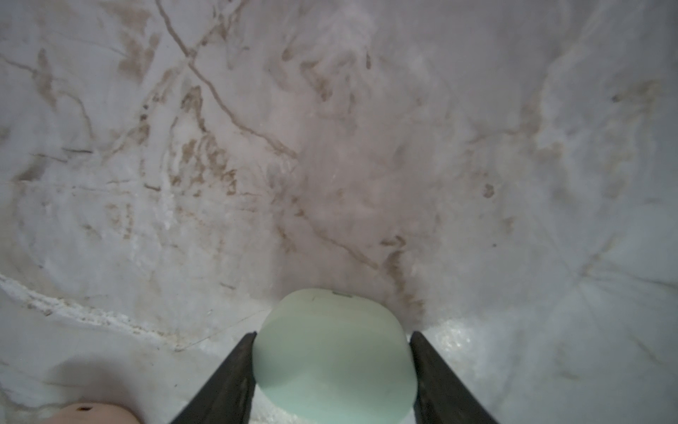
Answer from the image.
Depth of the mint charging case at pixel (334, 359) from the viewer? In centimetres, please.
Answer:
7.8 centimetres.
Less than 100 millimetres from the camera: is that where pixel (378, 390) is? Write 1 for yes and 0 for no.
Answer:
1
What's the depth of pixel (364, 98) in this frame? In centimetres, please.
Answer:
9.0 centimetres.
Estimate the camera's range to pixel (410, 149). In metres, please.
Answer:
0.091 metres.
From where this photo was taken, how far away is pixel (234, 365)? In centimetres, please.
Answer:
7.5 centimetres.
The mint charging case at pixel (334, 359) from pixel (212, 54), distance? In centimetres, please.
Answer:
11.8 centimetres.
